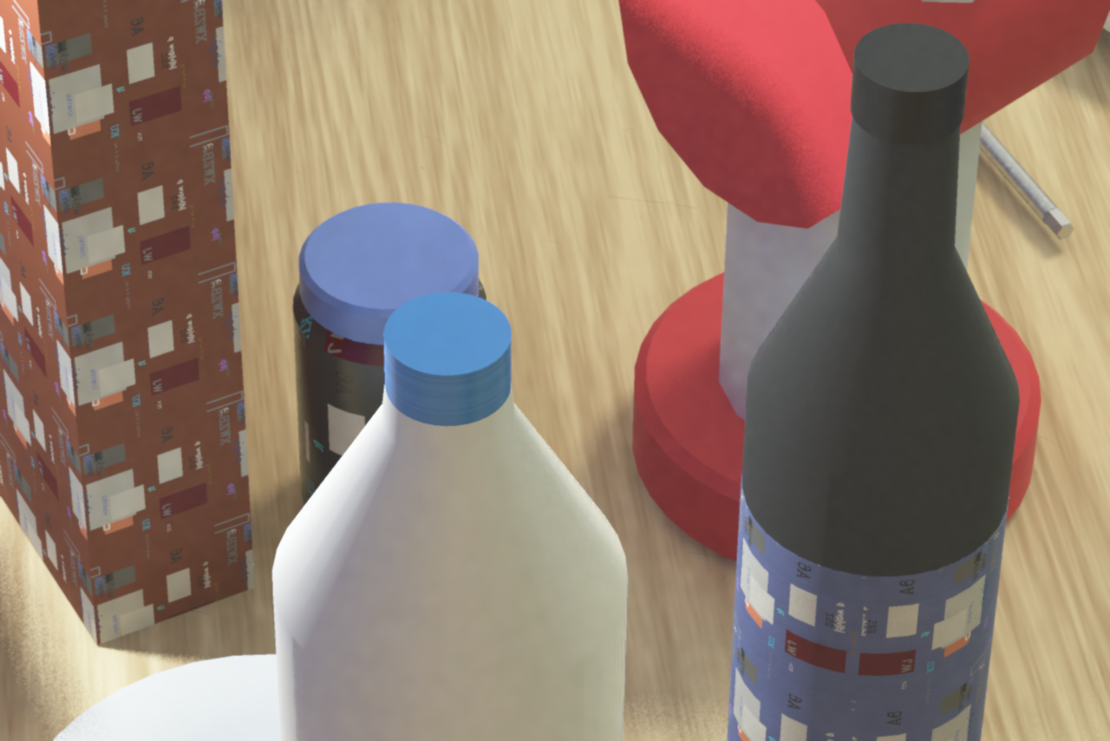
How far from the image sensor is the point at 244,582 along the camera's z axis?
1308 mm

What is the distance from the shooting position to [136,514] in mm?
1265

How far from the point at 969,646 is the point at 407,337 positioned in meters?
0.273

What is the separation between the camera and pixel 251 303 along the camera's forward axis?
56.00 inches

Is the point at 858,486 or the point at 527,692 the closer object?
the point at 527,692

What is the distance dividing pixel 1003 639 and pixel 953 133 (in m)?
0.302

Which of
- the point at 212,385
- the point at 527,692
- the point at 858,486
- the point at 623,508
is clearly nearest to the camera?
the point at 527,692

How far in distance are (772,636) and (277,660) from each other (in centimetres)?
19.6

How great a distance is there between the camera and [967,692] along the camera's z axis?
1.154 meters

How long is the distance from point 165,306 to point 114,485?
0.225 feet

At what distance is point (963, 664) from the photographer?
1142mm

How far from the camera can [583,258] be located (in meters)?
1.443

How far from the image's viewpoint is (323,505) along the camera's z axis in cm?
96.7

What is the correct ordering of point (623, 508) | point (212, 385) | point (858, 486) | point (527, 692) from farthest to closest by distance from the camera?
point (623, 508) > point (212, 385) > point (858, 486) > point (527, 692)

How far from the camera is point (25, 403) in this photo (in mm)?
1275

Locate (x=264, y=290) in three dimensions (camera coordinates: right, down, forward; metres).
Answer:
(-0.104, -0.029, 1.428)

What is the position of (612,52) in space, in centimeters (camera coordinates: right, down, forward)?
(2.2, -12.3, 153.7)

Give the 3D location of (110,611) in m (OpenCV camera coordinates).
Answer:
(-0.144, 0.078, 1.285)

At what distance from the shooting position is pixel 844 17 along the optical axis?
3.839 feet

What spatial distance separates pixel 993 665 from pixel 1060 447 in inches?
4.34

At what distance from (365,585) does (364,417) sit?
0.331m

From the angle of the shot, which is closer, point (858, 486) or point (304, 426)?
point (858, 486)

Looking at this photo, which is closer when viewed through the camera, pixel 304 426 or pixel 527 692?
pixel 527 692
